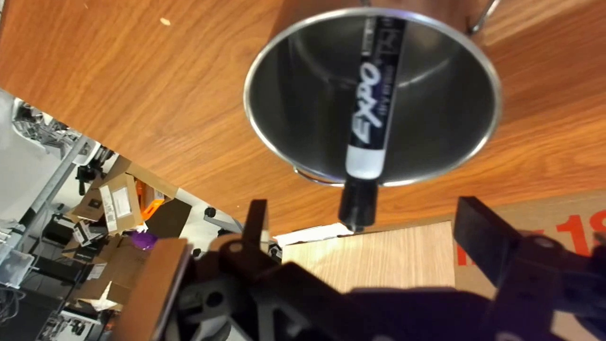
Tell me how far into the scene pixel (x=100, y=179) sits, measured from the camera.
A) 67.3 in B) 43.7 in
A

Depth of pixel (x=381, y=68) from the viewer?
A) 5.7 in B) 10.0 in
A

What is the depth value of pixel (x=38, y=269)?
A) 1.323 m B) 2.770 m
B

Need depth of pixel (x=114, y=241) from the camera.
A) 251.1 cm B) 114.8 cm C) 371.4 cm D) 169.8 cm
A

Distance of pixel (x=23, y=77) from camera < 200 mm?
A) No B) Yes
A

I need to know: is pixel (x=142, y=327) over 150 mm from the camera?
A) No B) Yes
A

